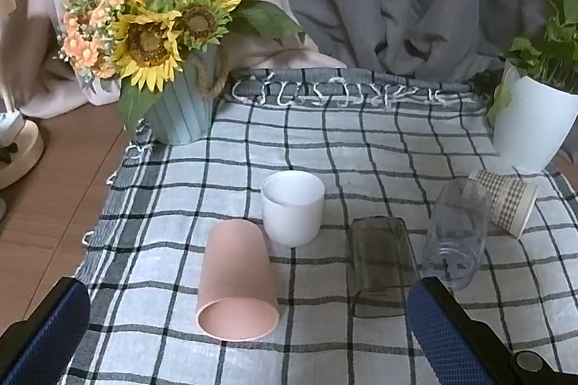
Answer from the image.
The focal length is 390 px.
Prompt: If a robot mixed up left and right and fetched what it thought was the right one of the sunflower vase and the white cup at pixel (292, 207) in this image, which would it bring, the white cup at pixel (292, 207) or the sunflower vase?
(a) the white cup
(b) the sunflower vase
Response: (b)

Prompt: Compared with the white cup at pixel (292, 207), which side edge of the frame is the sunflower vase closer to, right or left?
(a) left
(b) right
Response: (a)

